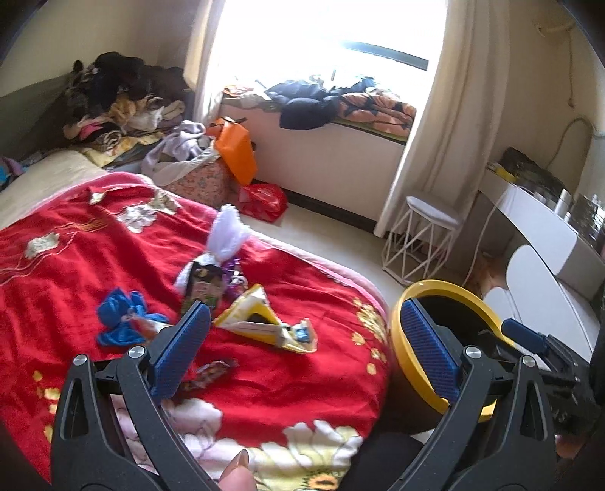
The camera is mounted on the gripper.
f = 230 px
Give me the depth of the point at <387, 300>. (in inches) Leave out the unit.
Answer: 41.8
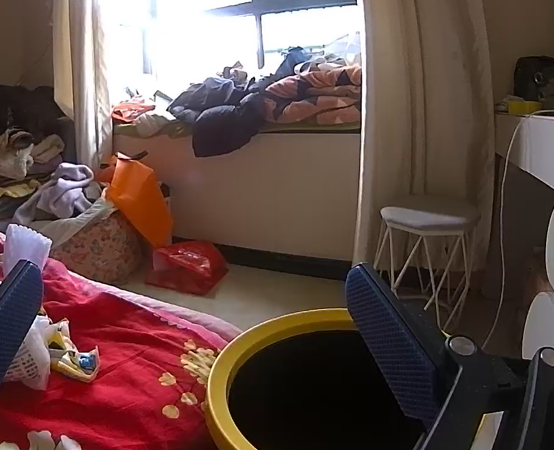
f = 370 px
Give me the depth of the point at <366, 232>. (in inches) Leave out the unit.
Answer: 50.8
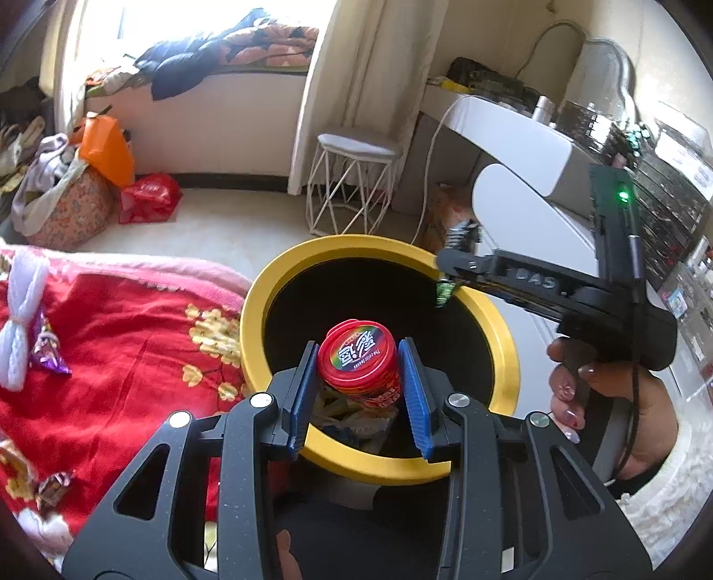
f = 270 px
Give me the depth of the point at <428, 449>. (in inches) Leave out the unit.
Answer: 2.5
